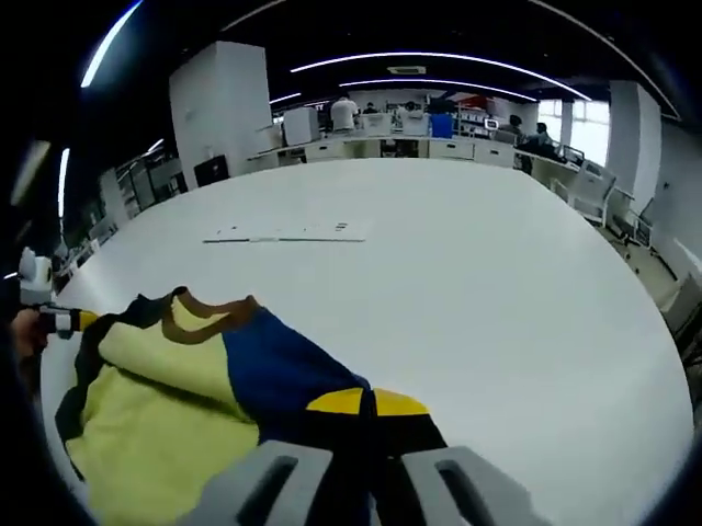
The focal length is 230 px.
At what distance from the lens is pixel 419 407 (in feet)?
0.281

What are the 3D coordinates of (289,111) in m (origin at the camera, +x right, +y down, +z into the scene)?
(-0.723, -1.676, 1.730)

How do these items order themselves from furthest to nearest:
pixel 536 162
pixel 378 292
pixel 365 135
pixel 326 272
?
pixel 536 162, pixel 365 135, pixel 326 272, pixel 378 292

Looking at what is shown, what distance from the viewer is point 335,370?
122 mm

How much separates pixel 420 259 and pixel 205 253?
0.313m

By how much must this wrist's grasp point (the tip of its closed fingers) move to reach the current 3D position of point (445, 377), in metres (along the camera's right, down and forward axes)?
(0.041, 0.005, 0.002)

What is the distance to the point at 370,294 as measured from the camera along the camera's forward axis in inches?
7.81

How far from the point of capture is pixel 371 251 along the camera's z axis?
252mm

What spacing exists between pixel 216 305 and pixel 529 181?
79.3 cm

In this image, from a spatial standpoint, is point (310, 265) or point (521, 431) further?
point (310, 265)

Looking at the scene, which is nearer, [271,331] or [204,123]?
[271,331]

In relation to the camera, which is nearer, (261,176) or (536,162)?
(261,176)

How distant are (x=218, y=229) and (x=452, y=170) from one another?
60.5cm

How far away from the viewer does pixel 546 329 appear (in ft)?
0.470

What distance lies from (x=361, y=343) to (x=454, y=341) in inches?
2.61

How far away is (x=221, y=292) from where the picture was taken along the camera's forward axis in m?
0.219

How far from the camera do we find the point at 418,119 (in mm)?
1686

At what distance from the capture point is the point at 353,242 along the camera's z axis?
10.64 inches

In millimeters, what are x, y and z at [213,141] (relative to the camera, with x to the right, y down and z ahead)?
(-1745, -1636, 1911)

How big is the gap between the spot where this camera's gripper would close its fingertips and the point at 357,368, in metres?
0.021

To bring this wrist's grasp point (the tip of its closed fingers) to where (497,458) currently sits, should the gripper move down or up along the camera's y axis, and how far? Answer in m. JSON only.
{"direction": "down", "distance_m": 0.041}

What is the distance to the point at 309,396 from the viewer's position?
113 millimetres

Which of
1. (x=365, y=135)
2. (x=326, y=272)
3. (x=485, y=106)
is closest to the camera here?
(x=326, y=272)

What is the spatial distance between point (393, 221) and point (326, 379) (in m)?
0.241

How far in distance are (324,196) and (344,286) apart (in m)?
0.283

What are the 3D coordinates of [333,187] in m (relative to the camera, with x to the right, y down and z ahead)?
(-0.062, -0.204, 0.471)

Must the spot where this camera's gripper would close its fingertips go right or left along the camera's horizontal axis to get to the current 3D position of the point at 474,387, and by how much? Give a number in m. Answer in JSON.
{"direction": "right", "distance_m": 0.058}
